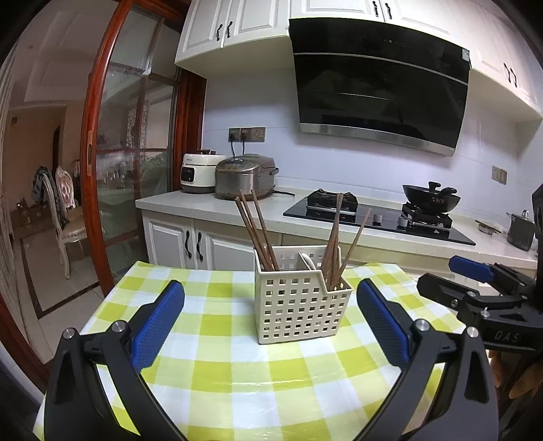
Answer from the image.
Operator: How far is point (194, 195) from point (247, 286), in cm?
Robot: About 74.0 centimeters.
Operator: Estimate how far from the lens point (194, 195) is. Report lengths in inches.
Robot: About 41.6 inches.
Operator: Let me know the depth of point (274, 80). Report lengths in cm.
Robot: About 109.8 centimeters.
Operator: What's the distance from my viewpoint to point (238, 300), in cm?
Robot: About 42.0 centimeters.
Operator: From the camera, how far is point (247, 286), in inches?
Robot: About 18.8 inches.
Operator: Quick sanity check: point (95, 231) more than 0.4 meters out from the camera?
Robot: Yes.
